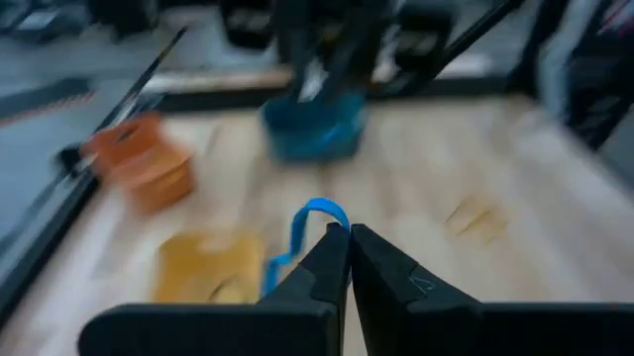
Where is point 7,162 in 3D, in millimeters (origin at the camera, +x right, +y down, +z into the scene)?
(-1878, -111, 1911)

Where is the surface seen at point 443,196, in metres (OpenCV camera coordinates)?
(0.163, 0.020, 0.424)

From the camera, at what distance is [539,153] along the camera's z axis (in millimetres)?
483

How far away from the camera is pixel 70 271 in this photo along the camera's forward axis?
13.94 inches

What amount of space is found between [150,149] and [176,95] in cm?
16.6

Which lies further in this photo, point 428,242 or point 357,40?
point 428,242

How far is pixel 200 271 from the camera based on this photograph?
342 millimetres

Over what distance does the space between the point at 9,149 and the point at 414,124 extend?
257.2cm

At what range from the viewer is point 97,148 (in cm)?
44.1

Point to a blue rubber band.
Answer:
(316, 203)

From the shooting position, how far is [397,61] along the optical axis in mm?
270

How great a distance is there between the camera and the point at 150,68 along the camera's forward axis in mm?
2862

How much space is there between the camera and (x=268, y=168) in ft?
1.56

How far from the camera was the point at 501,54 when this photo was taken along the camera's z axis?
0.66 m

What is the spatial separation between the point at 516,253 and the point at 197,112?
21.78 inches

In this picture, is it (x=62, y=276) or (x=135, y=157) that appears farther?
(x=135, y=157)

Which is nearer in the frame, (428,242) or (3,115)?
(428,242)

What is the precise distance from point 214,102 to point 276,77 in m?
0.15
